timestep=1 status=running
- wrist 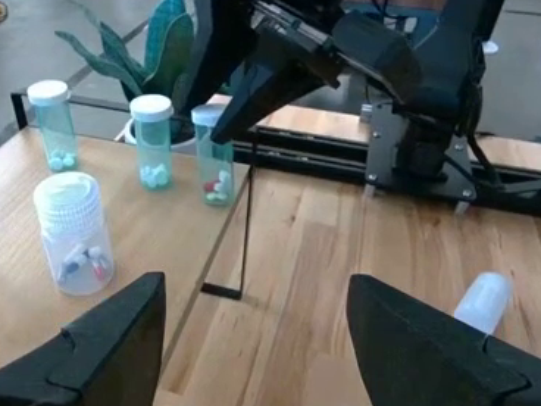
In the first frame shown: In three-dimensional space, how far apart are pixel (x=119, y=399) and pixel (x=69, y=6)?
441.7 cm
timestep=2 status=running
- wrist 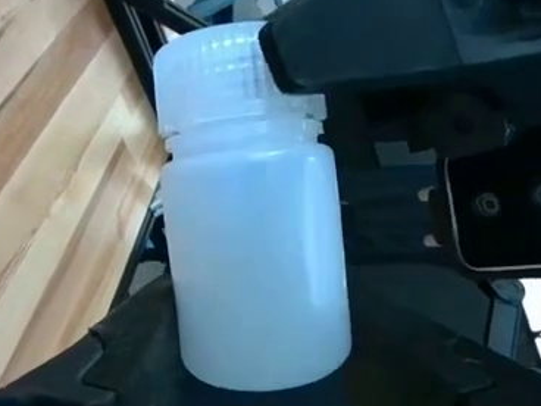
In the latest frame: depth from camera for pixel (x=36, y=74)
38.9 cm
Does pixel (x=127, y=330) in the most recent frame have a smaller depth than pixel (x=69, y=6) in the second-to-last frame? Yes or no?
Yes
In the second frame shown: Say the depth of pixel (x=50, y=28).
41.3 cm
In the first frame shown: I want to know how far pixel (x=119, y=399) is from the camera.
6.8 cm
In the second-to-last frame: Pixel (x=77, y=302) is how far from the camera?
24.2 cm
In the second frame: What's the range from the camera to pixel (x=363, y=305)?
9.1 cm
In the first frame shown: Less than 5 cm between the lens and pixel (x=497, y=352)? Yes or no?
No
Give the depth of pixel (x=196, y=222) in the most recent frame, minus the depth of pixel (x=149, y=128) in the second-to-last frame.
-22.3 cm
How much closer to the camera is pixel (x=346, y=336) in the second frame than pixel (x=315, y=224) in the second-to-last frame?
45.4 cm
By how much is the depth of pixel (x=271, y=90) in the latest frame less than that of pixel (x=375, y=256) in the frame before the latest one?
42.9 cm
